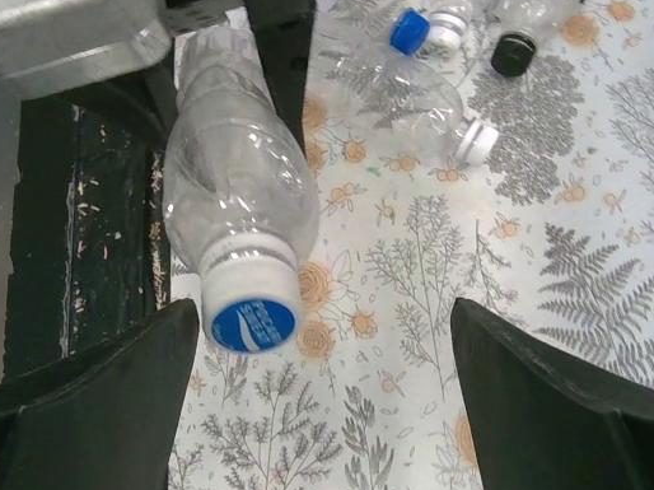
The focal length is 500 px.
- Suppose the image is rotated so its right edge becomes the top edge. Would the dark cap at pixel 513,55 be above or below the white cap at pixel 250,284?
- above
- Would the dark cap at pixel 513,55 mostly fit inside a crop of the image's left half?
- no
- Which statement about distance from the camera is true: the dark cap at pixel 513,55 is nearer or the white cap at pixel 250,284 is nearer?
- the white cap is nearer
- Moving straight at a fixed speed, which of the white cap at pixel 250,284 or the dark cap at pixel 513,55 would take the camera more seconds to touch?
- the dark cap
